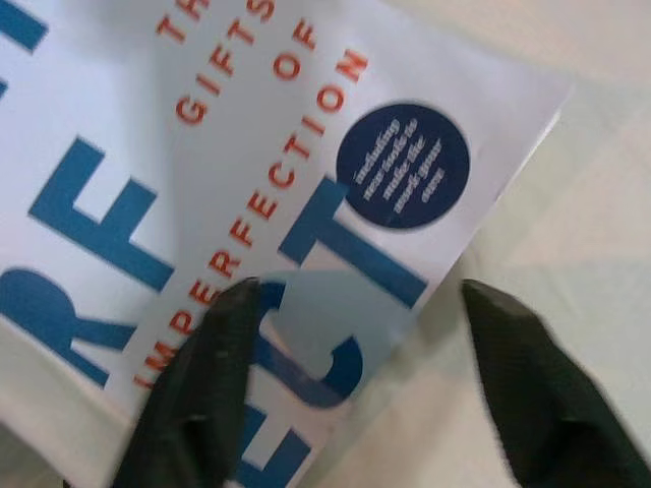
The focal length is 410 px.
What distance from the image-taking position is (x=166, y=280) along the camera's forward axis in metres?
0.104

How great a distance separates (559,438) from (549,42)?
0.313ft

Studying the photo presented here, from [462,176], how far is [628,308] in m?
0.064

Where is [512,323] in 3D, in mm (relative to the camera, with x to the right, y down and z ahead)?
(38, 17, 83)

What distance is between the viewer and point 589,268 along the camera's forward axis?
114 mm

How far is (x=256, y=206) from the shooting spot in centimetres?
10.3

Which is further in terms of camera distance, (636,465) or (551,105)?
(551,105)

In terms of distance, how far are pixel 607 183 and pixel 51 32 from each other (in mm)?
148

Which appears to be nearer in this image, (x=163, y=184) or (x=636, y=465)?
(x=636, y=465)

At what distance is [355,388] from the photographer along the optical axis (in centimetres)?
10.5

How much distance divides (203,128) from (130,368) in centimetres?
6.4

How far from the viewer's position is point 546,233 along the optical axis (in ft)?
0.366

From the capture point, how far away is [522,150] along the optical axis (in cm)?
9.9

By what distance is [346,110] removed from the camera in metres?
0.100

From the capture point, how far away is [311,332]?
10.3 cm

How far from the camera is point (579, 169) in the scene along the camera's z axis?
11.0cm

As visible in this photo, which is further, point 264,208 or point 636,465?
point 264,208

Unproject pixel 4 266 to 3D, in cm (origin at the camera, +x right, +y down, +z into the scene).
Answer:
(-7.7, 0.7, 9.7)

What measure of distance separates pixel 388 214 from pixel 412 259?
0.50 inches

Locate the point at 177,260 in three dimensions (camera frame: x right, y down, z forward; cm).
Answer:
(-3.7, 0.6, 10.3)

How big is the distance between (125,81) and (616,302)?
14.3cm
